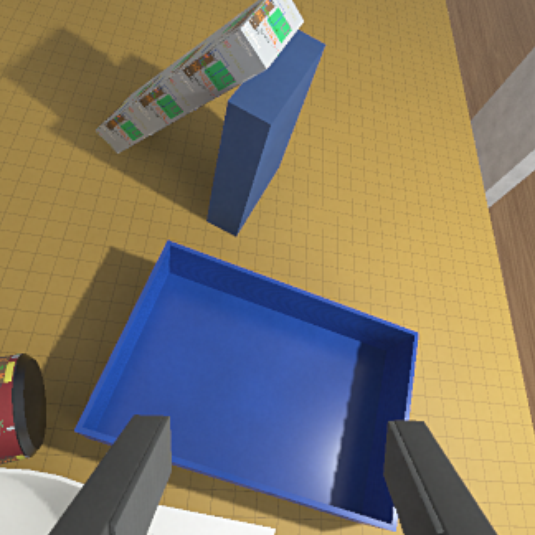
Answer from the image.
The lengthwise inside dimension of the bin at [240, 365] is 21.1 centimeters.
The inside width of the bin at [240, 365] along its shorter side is 13.9 centimeters.
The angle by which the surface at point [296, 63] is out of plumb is 90 deg.
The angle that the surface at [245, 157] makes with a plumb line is 0 deg.
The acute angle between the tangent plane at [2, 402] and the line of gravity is 86 deg.
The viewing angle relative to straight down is 29 deg.
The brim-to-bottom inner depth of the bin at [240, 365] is 5.1 centimeters.
